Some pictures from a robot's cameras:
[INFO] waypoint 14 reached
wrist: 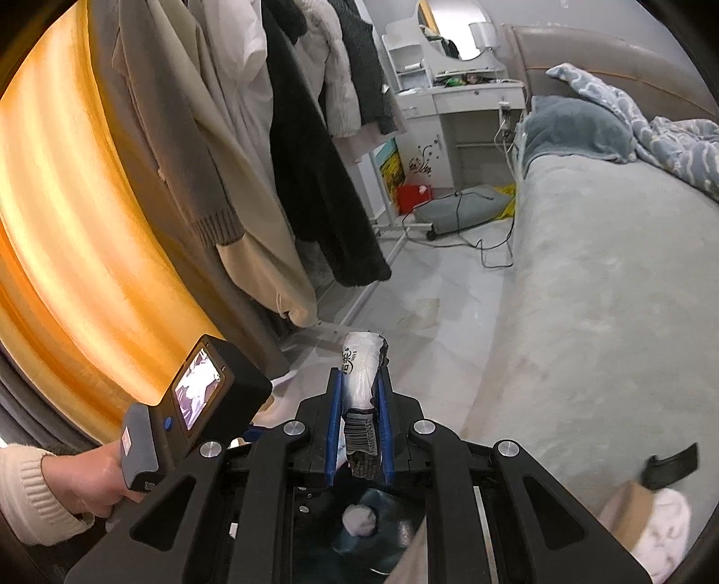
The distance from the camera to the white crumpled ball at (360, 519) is 16.9 inches.
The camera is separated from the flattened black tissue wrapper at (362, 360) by 4.7 inches.
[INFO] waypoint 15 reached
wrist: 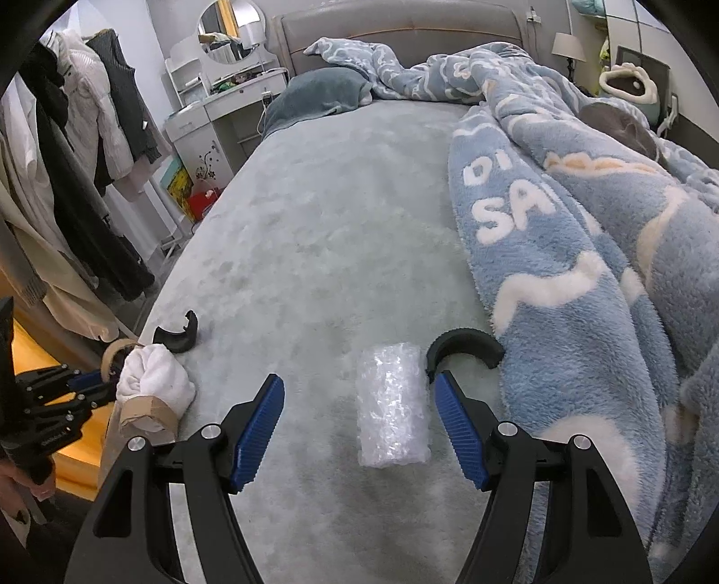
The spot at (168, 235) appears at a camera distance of 48.3 inches.
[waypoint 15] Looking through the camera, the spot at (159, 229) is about 46.6 inches away.
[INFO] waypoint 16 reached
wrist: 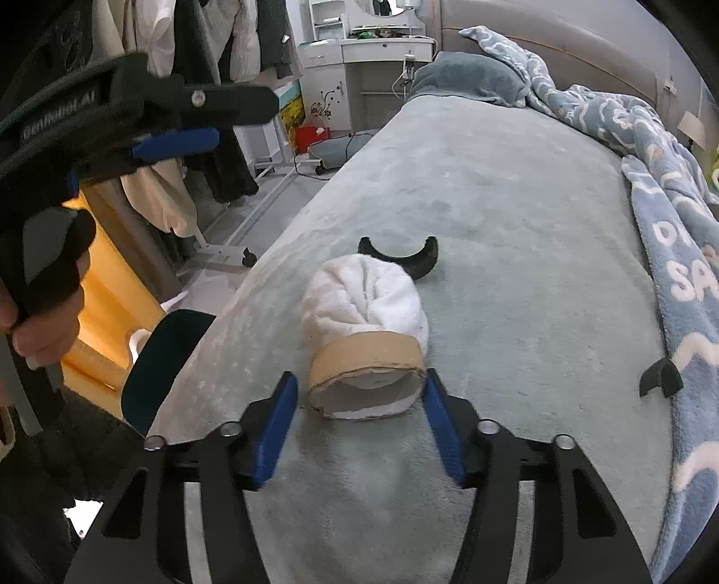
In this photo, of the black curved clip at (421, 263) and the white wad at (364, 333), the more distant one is the black curved clip.
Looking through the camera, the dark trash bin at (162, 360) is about 15.4 inches away.
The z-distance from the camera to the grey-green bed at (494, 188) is 10.0 inches.
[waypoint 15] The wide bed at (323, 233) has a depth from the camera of 10.7 inches.
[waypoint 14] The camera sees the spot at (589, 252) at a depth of 9.7 inches.
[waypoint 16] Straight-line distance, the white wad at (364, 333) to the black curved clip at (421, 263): 3.1 inches.
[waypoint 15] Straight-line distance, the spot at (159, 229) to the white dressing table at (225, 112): 29.2 inches.
